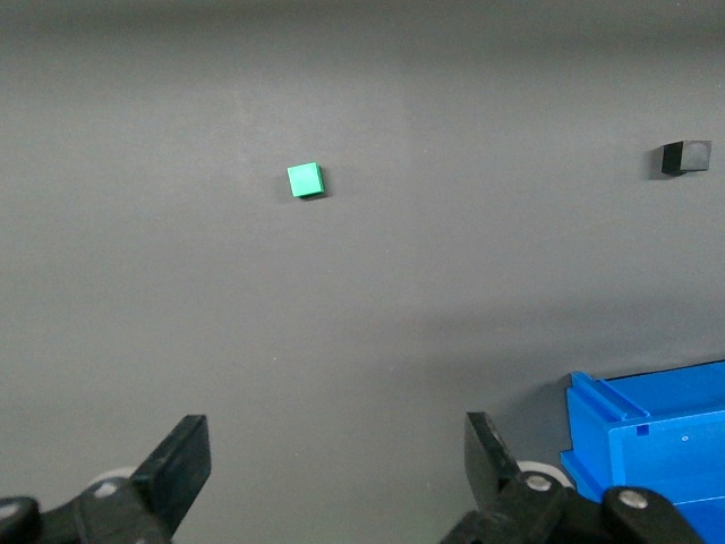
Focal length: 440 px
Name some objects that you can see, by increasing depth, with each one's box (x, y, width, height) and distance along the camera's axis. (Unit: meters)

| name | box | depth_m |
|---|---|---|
| green cube | [288, 163, 36, 35] | 0.533 |
| black cube | [662, 141, 49, 35] | 0.543 |
| blue plastic bin | [562, 362, 163, 182] | 0.615 |

